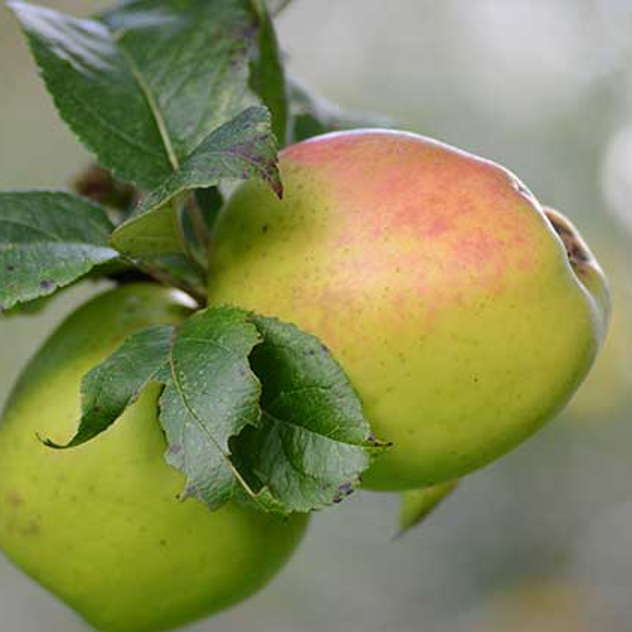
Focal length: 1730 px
1. Say the depth of the leaf near (211, 402).
A) 150.0 cm B) 31.8 cm C) 69.1 cm D) 14.7 cm
B
2. Looking at this photo, would you say pixel (5, 447) is nearer to the camera than pixel (186, 395)?
A) No B) Yes
A
3. Estimate the camera's range to the leaf stem near (169, 280).
A) 37.4 cm B) 179.6 cm C) 81.9 cm D) 393.6 cm
A
4. How far back from the lens is the green apple near (420, 292)?
A) 33.4 cm B) 63.7 cm
A
5. i need the depth for pixel (474, 453)
A) 17.9 cm B) 35.1 cm
B
6. How far does pixel (543, 342) lie from the point of view of this shot?
A) 49.9 cm B) 34.1 cm
B
7. What's the 3D distance the leaf stem near (169, 280) to the green apple near (420, 292)?
A) 3.5 cm B) 6.5 cm
B
